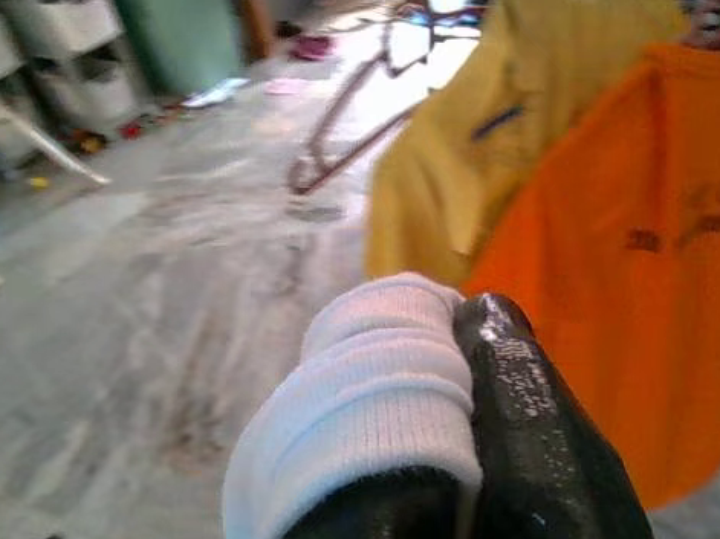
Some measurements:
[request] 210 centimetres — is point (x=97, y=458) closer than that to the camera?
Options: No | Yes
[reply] Yes
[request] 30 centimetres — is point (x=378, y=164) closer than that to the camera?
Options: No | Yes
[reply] No
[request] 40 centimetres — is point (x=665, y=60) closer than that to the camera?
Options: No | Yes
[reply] No
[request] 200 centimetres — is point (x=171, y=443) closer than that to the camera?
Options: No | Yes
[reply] Yes
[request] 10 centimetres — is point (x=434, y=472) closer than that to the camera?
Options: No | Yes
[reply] Yes
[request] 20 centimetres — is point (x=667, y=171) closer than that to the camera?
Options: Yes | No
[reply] No
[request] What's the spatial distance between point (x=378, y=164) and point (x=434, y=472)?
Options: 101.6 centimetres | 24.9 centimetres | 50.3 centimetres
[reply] 50.3 centimetres
